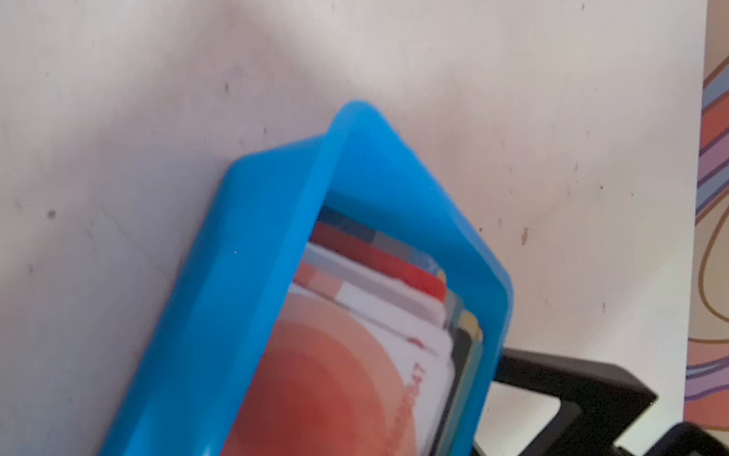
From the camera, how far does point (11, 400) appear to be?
3.54 inches

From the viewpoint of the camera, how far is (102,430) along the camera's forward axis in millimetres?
106

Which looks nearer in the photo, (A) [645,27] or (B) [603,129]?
(B) [603,129]

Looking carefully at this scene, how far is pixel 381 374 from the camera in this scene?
0.11 m

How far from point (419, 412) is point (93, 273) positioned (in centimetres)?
7.4

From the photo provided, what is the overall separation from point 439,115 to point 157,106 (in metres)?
0.12

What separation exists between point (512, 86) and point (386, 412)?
0.579 feet

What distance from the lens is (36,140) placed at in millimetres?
90

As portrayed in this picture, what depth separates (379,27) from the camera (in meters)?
0.17

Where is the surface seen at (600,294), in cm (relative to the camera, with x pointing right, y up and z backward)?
(13.3, -3.7, -36.6)

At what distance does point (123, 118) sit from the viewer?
0.342 ft

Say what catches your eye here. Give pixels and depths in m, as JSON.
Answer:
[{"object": "credit cards", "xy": [305, 419], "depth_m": 0.101}, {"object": "small blue tray", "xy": [168, 419], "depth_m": 0.092}]

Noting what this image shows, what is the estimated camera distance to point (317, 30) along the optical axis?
15.0cm

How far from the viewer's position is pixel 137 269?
11.0cm

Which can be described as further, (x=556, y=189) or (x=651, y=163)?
(x=651, y=163)

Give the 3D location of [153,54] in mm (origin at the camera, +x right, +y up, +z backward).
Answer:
(-47, 36, -109)

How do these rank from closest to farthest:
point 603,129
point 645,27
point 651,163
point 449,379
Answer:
1. point 449,379
2. point 603,129
3. point 645,27
4. point 651,163

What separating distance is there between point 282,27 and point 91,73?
5.7 centimetres
